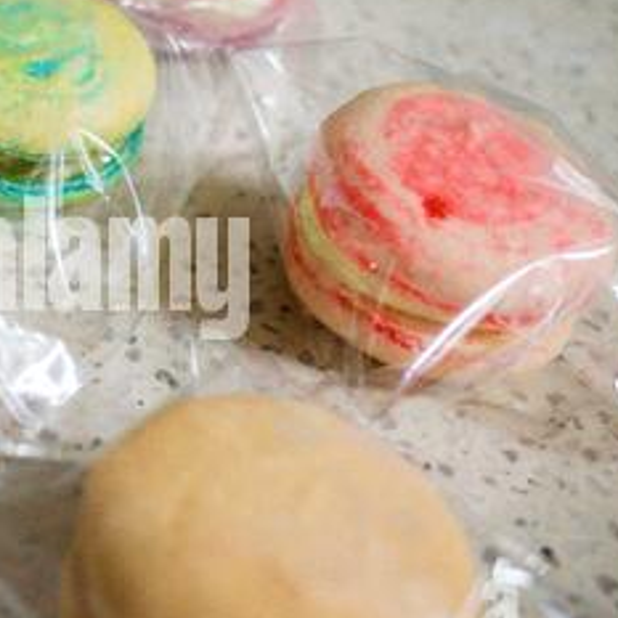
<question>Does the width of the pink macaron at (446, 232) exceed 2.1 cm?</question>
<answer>Yep.</answer>
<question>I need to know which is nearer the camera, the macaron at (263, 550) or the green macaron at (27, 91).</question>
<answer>The closer one is the macaron.</answer>
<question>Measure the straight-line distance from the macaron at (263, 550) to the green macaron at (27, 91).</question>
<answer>They're about 9.2 cm apart.</answer>
